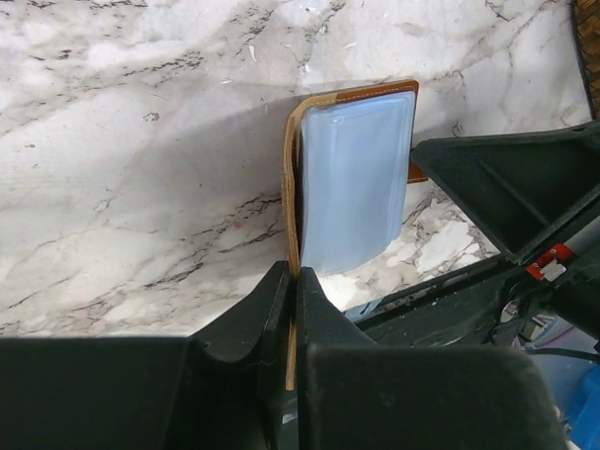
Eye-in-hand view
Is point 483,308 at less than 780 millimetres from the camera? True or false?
true
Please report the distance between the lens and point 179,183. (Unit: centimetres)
Depth: 17.9 centimetres.
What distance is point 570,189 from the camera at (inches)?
7.0 inches.
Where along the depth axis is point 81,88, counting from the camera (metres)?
It's about 0.145 metres away.
